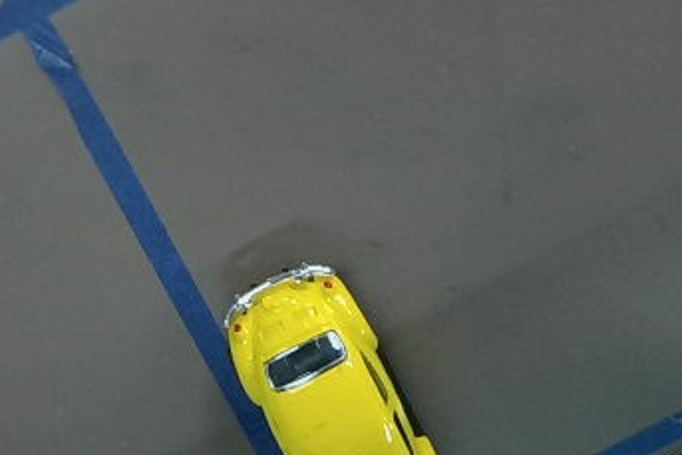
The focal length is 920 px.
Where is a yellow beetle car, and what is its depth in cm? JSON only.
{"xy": [311, 368], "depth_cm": 29.0}
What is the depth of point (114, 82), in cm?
30.4
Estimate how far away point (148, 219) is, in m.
0.31
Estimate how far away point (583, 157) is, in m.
0.32
